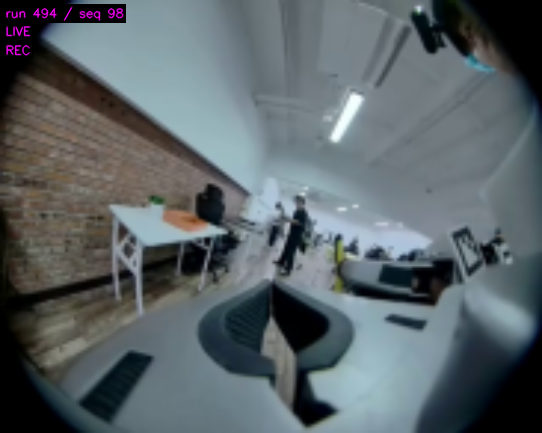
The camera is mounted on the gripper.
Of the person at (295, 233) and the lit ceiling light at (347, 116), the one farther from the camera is the person.
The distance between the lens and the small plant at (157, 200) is 0.74 m.
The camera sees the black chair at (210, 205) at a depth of 1.37 m.
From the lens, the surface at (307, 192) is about 4.77 m away.
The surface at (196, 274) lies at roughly 1.47 m from the camera.
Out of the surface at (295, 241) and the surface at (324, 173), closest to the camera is the surface at (295, 241).
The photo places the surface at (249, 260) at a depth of 2.65 m.
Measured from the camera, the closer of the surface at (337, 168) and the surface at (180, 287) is the surface at (180, 287).
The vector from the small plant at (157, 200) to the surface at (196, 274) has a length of 1.16 m.
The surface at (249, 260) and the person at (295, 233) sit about 1.14 m from each other.
